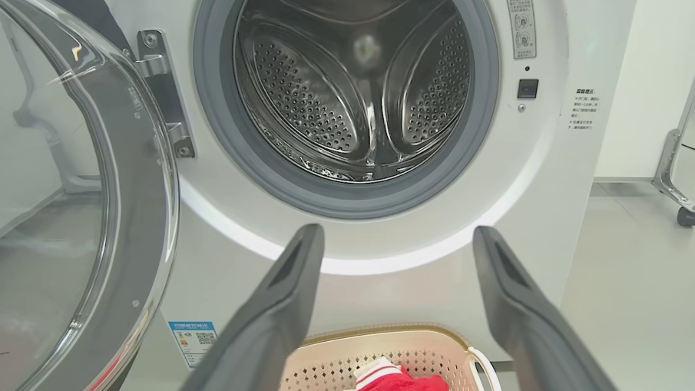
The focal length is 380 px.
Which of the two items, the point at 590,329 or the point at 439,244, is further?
the point at 590,329

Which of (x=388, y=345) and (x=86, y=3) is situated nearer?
(x=86, y=3)

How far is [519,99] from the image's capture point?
0.395 meters

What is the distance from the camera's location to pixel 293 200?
0.495m

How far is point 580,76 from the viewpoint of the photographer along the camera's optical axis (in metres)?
0.361

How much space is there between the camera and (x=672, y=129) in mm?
962

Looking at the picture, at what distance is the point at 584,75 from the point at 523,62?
0.211 ft

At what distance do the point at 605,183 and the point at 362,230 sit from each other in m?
0.983

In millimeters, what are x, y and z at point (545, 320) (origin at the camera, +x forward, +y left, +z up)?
(66, -37, -24)

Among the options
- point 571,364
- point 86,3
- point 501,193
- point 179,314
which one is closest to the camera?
point 571,364

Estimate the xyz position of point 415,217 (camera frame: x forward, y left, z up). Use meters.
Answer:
(0.486, -0.089, -0.029)

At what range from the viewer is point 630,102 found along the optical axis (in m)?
0.948

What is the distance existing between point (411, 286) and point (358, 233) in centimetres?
11.2

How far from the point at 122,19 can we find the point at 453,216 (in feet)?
1.378

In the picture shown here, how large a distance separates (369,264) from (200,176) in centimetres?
24.0

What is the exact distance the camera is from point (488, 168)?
43.8cm

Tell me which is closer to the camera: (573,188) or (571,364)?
(571,364)

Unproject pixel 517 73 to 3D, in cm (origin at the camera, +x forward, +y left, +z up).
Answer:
(38.3, -18.2, 13.1)

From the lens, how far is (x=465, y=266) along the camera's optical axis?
494 millimetres

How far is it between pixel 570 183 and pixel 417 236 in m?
0.202

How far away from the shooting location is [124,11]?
0.404 meters

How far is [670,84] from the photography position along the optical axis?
2.981 ft

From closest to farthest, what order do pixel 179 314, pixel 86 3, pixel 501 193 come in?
pixel 86 3 < pixel 501 193 < pixel 179 314
